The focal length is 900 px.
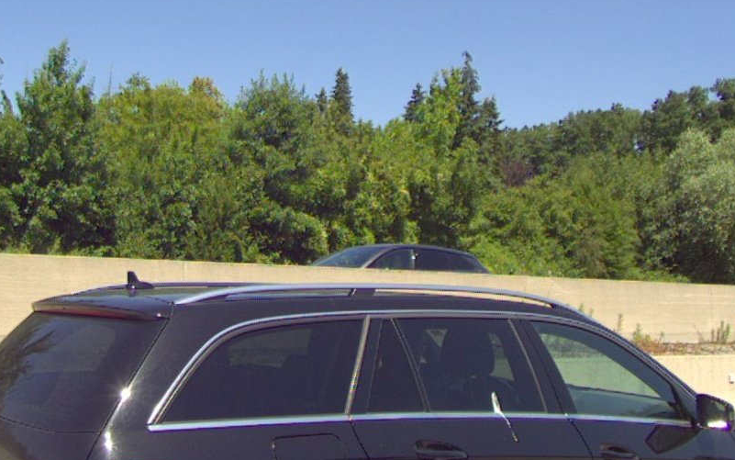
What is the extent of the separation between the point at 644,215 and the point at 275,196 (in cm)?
2682

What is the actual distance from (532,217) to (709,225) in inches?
473

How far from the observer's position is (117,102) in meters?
55.6

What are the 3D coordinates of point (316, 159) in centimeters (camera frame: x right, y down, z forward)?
(-256, -323, 4366)

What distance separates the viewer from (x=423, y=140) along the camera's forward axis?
5379 cm

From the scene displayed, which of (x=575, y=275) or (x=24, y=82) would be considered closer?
(x=575, y=275)

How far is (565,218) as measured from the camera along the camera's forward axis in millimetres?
48839

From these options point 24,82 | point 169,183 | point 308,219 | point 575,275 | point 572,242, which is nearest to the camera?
point 575,275

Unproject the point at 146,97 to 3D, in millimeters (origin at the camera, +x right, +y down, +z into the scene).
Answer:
(-13786, -7966, 55433)

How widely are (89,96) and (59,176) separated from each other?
15.4 feet

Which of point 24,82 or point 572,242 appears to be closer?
point 24,82

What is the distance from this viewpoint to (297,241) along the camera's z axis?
3796 centimetres

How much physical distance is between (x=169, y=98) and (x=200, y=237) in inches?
968

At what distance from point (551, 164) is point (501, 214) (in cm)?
1081

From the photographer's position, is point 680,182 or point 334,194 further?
point 680,182

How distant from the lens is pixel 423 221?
46.8m

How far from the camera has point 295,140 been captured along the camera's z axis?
125ft

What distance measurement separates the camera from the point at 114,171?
32.9 meters

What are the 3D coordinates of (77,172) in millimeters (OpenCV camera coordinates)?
(-10218, -2006, 30840)

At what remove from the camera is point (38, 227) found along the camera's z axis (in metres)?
29.6

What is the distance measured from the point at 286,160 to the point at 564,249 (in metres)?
20.6

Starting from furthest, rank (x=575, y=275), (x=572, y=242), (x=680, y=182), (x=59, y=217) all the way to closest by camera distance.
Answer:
1. (x=680, y=182)
2. (x=572, y=242)
3. (x=59, y=217)
4. (x=575, y=275)

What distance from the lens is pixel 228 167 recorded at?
1419 inches
